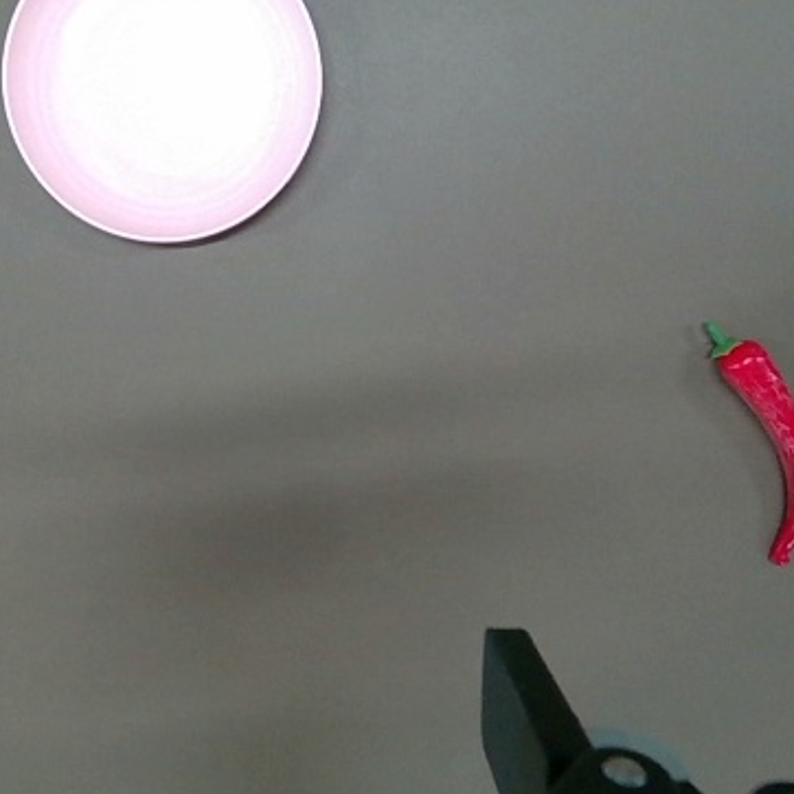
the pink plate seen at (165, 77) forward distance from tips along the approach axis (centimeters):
39.1
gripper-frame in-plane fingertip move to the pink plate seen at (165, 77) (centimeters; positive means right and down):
-6.9, -18.4
